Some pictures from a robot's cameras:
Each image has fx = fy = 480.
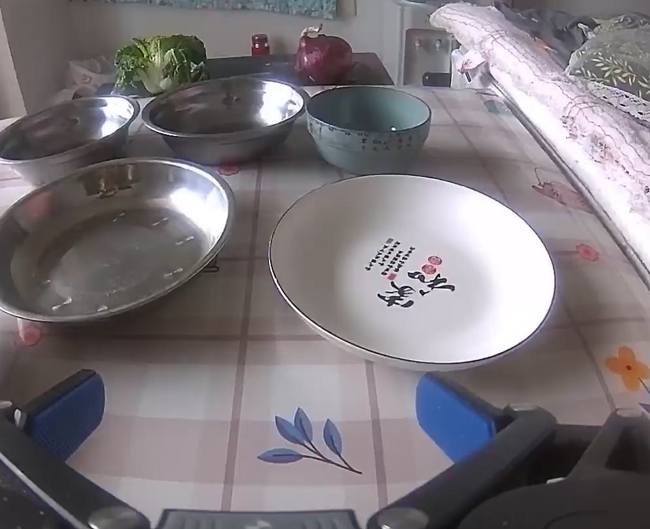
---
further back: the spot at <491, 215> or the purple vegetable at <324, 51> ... The purple vegetable at <324, 51>
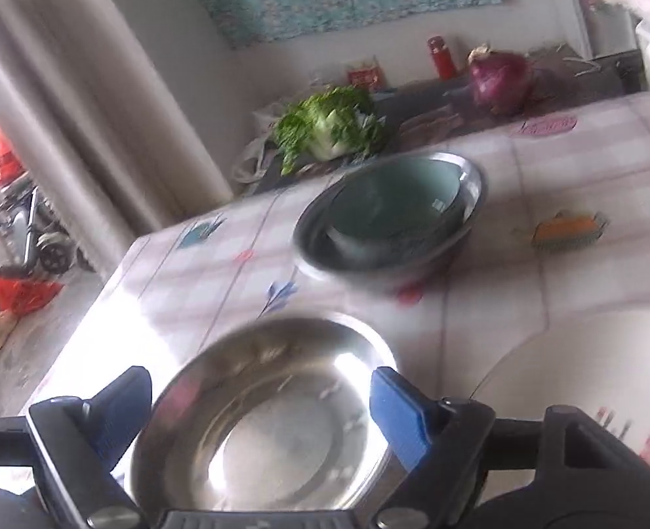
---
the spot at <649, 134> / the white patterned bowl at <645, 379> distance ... 27.9 cm
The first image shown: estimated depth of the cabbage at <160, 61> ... 71.3 cm
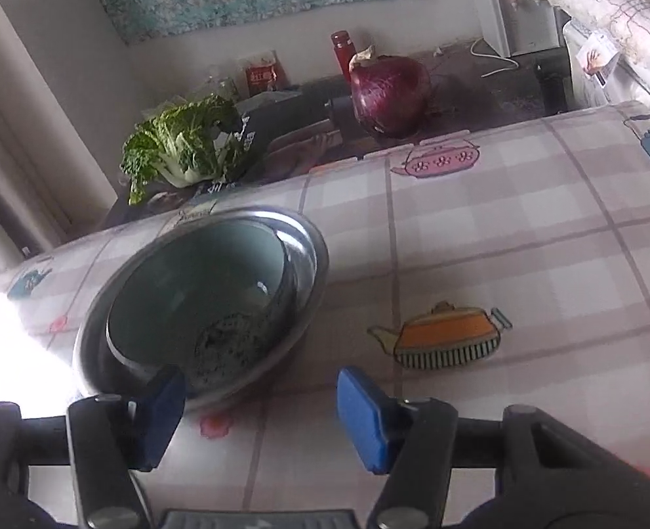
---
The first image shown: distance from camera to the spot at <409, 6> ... 175.4 cm
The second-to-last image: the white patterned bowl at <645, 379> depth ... 21.9 cm
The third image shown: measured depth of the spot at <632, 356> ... 20.7 cm
